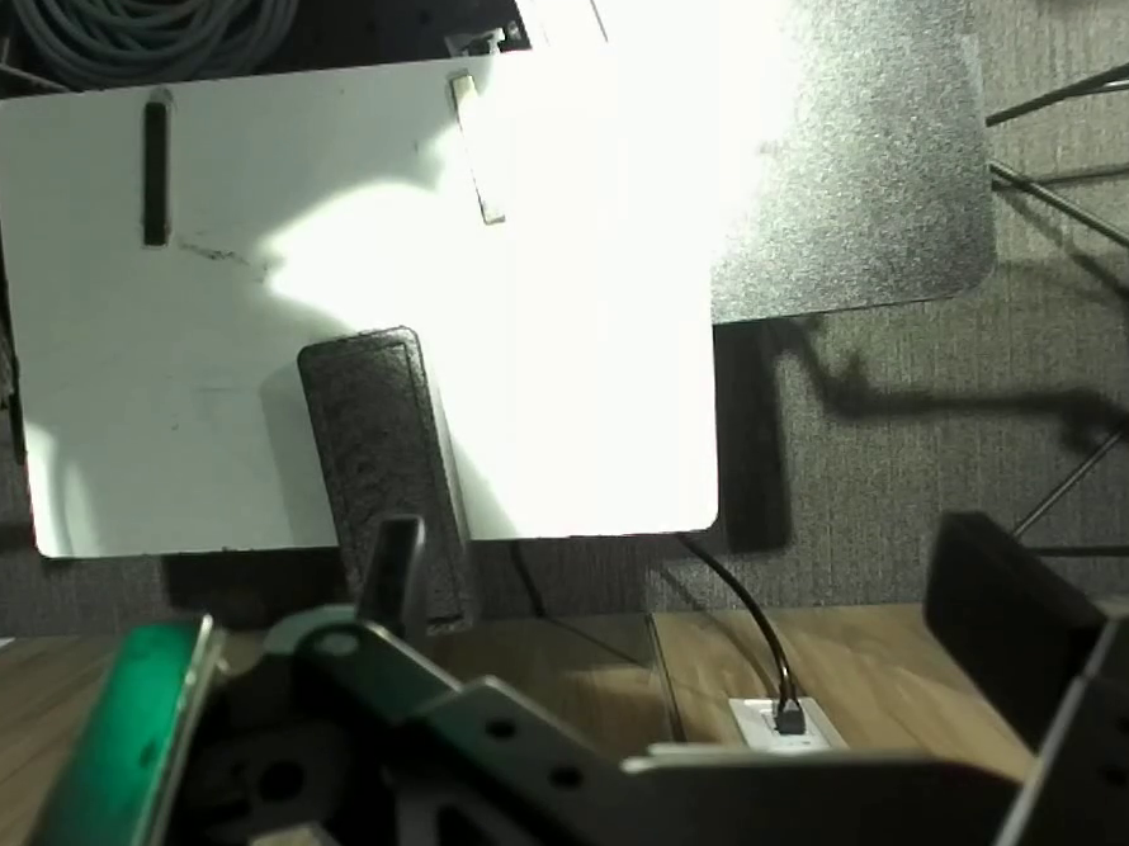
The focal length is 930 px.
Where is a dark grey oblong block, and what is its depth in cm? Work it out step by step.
Pixel: (371, 433)
Opposite edges: (328, 500), (456, 471)
Size in pixels = √((456 - 328)² + (500 - 471)²) = 131 px
Physical size ≈ 5.2 cm
Depth = focal length × physical size / size in pixels = 930 × 5.2 / 131 = 36.9 cm
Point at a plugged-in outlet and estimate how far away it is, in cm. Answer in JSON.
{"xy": [782, 727], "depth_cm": 83.9}
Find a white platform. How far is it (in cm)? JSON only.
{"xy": [123, 376], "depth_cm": 40.0}
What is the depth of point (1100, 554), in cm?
125.2
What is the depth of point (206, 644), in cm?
11.0
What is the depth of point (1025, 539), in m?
1.265
